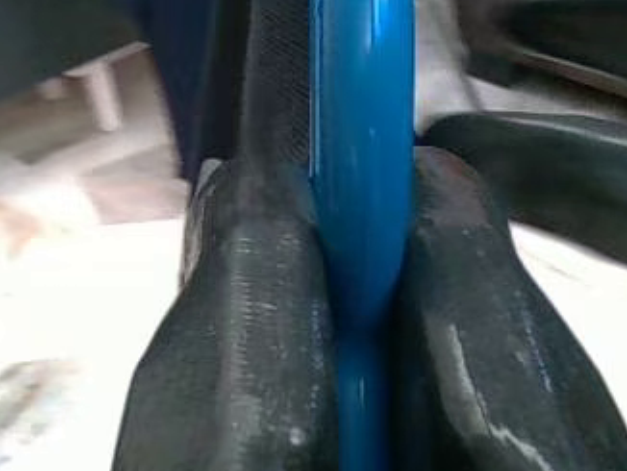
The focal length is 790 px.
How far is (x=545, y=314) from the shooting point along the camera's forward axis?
6.6 cm

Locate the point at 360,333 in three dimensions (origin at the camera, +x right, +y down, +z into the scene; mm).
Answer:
(4, 9, 73)

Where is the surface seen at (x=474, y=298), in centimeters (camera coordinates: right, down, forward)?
(1.3, 0.5, 6.6)

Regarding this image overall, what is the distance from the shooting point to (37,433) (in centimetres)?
105.6

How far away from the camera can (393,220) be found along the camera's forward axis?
72 mm

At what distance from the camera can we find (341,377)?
0.073 metres

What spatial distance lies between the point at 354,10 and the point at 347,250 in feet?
0.074

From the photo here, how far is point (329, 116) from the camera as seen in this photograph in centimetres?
7.2

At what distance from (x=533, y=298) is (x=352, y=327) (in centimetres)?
1.6

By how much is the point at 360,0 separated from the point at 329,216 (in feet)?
0.067

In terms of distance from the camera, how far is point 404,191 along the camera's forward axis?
72 mm

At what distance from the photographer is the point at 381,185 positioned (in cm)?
7.1

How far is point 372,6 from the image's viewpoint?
0.071m

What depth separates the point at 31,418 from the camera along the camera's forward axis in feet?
3.527

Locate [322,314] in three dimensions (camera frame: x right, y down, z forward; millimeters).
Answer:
(1, 6, 66)
